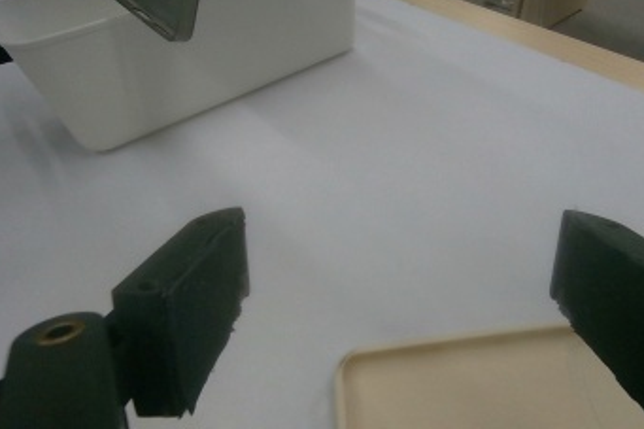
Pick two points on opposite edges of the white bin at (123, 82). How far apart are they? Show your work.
Physical span: about 25.8 cm
Edges: (29, 79), (351, 4)
Span in the image = sqrt((351 - 29)^2 + (79 - 4)^2) = 331 px
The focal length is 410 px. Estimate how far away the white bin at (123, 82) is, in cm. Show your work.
Distance = focal length * physical span / span in the image = 410 * 25.8 / 331 = 32.0 cm
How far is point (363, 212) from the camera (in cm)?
27.2
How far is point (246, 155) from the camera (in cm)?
31.4
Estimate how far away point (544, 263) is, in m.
0.239
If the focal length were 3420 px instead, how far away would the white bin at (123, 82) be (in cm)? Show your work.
Distance = focal length * physical span / span in the image = 3420 * 25.8 / 331 = 266.6 cm
